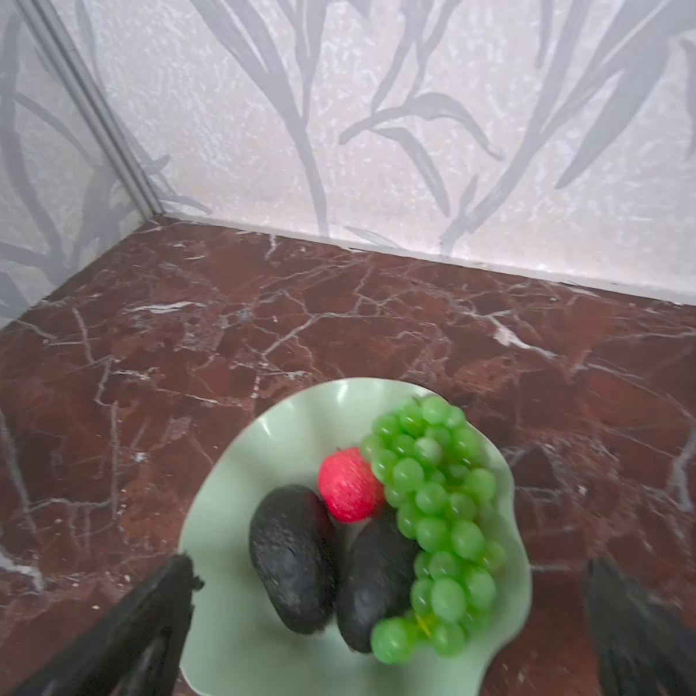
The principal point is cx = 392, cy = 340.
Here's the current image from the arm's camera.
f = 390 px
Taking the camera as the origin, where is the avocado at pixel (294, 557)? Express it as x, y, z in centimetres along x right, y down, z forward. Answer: (-5.8, 12.7, 25.6)
